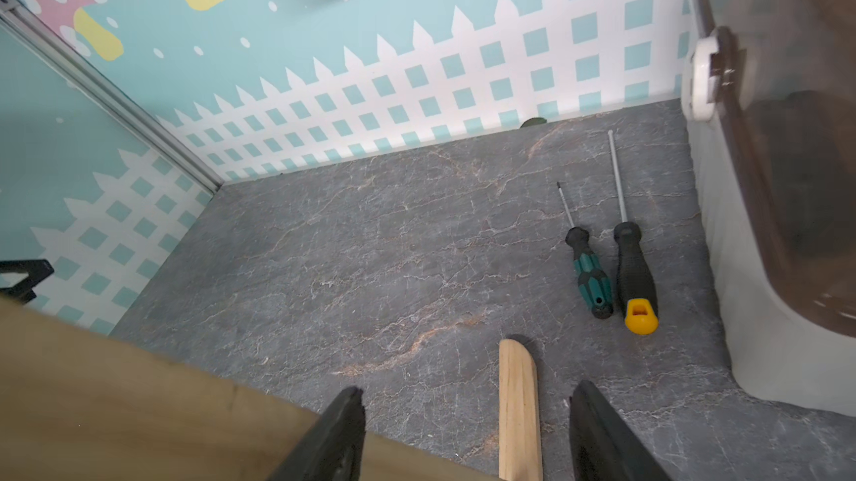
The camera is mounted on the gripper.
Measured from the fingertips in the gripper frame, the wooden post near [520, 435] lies 1.7 inches right, 6.2 inches down and 3.8 inches forward.
